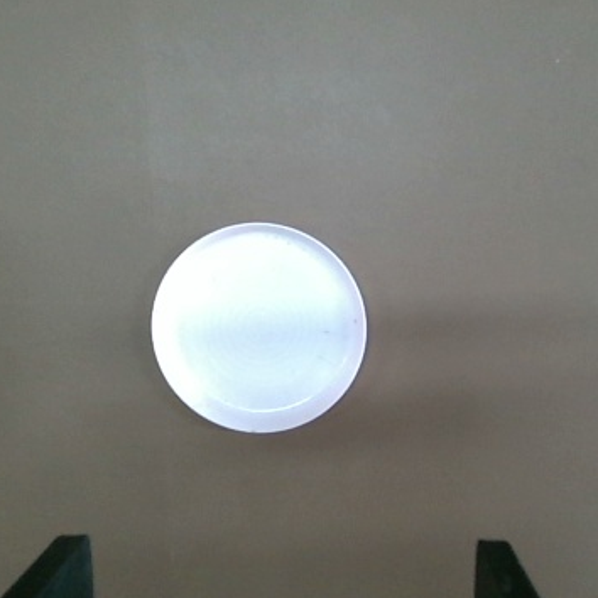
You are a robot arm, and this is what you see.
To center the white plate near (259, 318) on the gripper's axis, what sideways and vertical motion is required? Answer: Left 51 millimeters and up 10 millimeters
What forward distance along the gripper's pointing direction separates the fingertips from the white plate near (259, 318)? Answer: 419 millimeters
